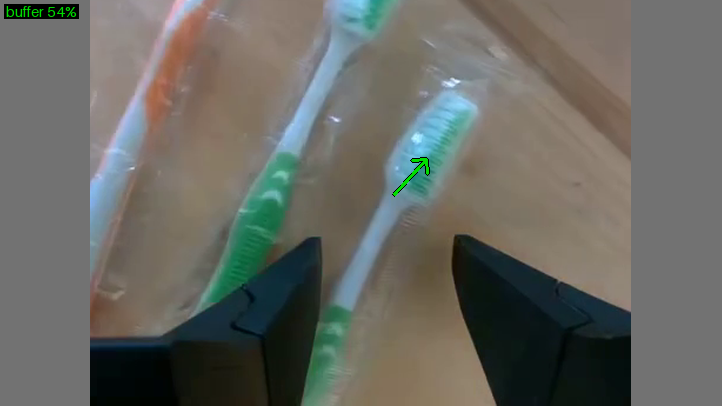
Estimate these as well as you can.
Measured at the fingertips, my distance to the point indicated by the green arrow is one inch.
